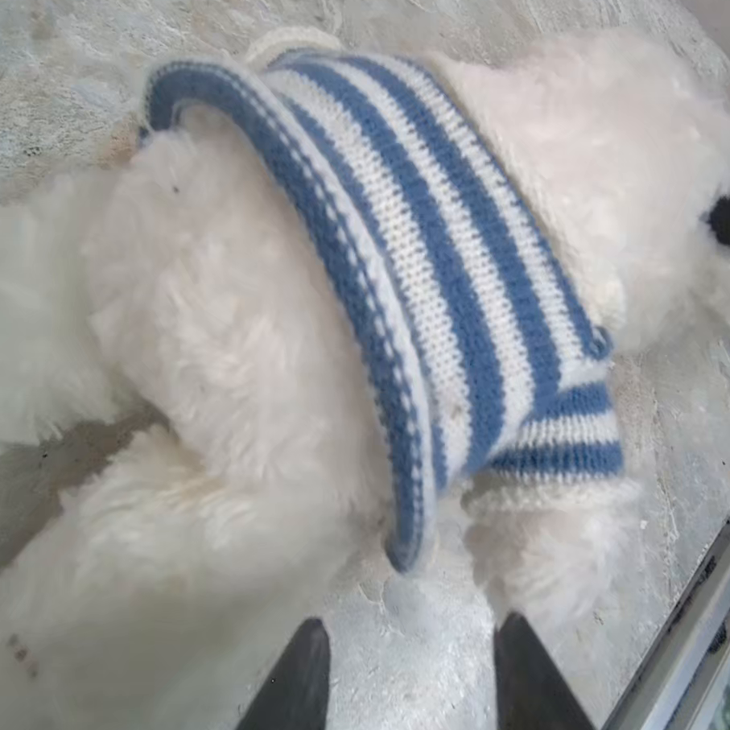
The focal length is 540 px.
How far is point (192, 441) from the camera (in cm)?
10.9
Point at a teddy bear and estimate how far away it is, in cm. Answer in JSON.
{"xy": [365, 268], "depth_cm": 10.0}
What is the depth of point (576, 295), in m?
0.128
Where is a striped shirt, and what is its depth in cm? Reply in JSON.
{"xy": [483, 348], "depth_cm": 11.0}
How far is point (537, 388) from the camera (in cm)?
11.7
